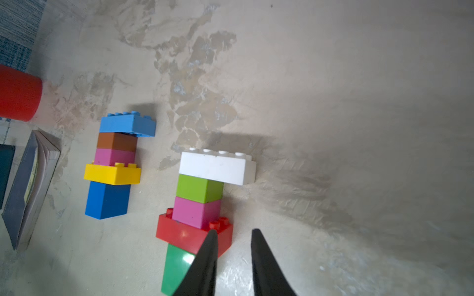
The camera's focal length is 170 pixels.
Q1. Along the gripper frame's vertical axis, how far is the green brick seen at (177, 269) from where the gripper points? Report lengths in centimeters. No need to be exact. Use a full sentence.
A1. The up/down offset of the green brick seen at (177, 269) from the tool axis, in the gripper's own frame, is 7 cm down.

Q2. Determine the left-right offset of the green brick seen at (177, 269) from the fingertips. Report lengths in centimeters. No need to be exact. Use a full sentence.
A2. Lining my fingers up with the green brick seen at (177, 269) takes a sideways move of 5 cm left.

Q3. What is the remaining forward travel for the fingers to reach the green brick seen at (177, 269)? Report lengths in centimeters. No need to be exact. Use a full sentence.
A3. The gripper's remaining advance to be level with the green brick seen at (177, 269) is 2 cm.

